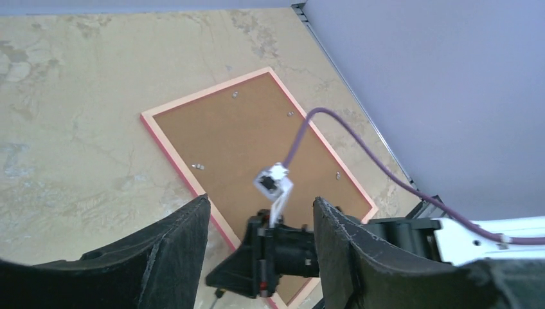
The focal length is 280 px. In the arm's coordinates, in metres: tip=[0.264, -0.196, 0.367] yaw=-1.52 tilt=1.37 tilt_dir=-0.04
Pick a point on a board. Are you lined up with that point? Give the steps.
Board: pixel (223, 130)
Going straight down, the gripper lands at: (177, 273)
Offset right in the image ≈ 0.047 m
Offset up in the image ≈ 0.273 m
Image right, in the arm's axes = (cos(yaw), sin(yaw)) = (cos(-1.52), sin(-1.52)) = (0.051, -0.999)
Image up, in the arm's axes = (-sin(yaw), cos(yaw)) = (0.999, 0.051)
Move = offset right · image right + offset up · image up = 0.047 · (0.051, -0.999) + 0.273 · (0.999, 0.051) = (0.275, -0.033) m
Target = tip + move = (0.264, -0.196) + (0.275, -0.033) = (0.539, -0.229) m
Length of the move = √(0.275² + (-0.033)²) = 0.277 m
Lined up (within 0.02 m)? 0.277 ≥ 0.02, so no
